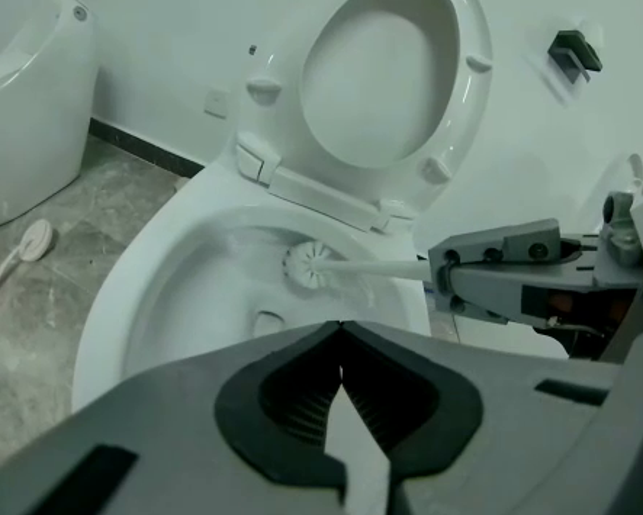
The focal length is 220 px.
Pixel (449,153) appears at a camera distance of 0.277 metres.
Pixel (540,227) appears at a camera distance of 0.103 metres.
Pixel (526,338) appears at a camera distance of 0.532 metres.
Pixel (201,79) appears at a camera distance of 0.522 metres.
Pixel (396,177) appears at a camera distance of 0.309 metres.
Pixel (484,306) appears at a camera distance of 0.128 metres.
